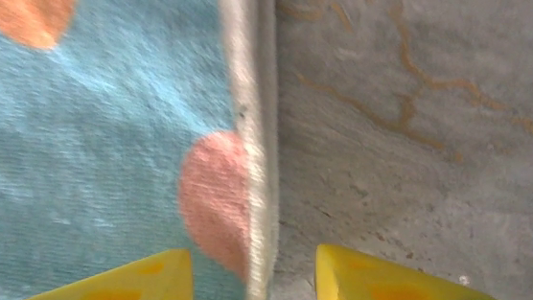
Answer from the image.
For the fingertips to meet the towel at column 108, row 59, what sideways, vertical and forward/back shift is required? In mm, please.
Left: 41mm, then up: 43mm, then forward: 34mm
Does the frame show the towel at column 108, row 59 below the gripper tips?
No
